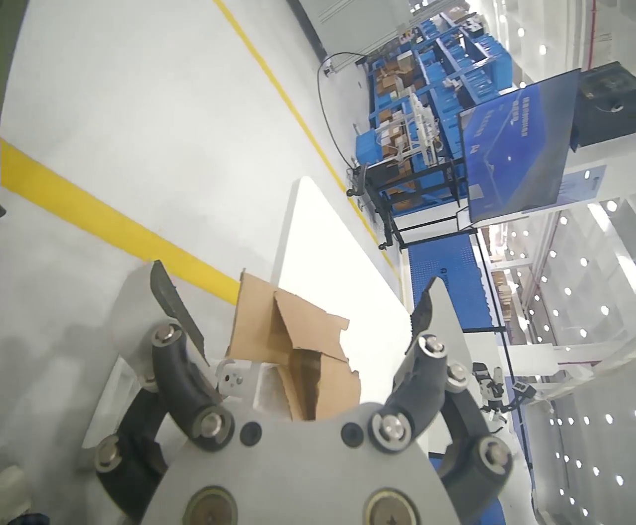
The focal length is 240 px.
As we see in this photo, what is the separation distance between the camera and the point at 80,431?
1.640 ft

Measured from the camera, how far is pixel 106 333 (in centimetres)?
58.9

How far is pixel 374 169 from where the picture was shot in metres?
2.43

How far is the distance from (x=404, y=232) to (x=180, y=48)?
3627 mm

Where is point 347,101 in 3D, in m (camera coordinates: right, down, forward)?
(0.558, -2.131, 2.986)

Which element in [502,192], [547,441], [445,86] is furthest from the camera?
[547,441]

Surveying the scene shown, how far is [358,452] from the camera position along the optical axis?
0.182ft

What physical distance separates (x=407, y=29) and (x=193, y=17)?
214.3cm

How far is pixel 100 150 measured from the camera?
2.148 ft

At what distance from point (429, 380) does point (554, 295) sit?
22.622 feet

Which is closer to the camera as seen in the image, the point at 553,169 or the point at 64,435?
the point at 64,435

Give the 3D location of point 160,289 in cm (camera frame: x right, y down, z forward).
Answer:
(-5.6, 0.9, 9.2)

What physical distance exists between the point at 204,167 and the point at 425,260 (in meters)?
3.65

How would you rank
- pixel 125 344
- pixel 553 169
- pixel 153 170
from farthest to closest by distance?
1. pixel 553 169
2. pixel 153 170
3. pixel 125 344

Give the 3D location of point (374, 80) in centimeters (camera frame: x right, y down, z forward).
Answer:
(140.6, -367.2, 452.7)

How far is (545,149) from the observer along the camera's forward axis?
1809mm

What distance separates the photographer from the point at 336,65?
98.55 inches

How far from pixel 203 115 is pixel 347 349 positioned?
113.8 centimetres

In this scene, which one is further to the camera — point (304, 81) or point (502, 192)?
point (502, 192)

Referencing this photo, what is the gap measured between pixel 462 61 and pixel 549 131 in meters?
2.88

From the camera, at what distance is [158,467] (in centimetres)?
6.3

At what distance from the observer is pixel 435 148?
254.5cm

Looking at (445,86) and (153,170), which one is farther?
(445,86)
